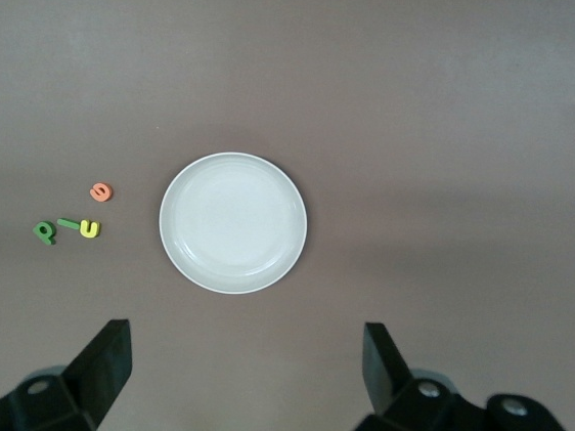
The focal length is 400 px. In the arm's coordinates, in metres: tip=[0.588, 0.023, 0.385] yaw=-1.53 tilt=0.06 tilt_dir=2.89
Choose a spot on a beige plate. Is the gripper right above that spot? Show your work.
Beige plate: at (234, 222)
Where the gripper would land: (270, 182)
Error right in the picture: about -0.051 m
Error up in the picture: about -0.058 m
Picture right, in the arm's axes = (cos(yaw), sin(yaw)) = (cos(-1.53), sin(-1.53)) = (0.041, -0.999)
Picture up, in the arm's axes = (-sin(yaw), cos(yaw)) = (0.999, 0.041)
Move = error right * picture right + error up * picture up = -0.051 * (0.041, -0.999) + (-0.058) * (0.999, 0.041) = (-0.060, 0.049) m
Target = tip + move = (0.588, 0.023) + (-0.060, 0.049) = (0.528, 0.072) m
Length of the move = sqrt((-0.060)^2 + 0.049^2) = 0.077 m
Lined up (within 0.02 m)? 0.077 >= 0.02, so no
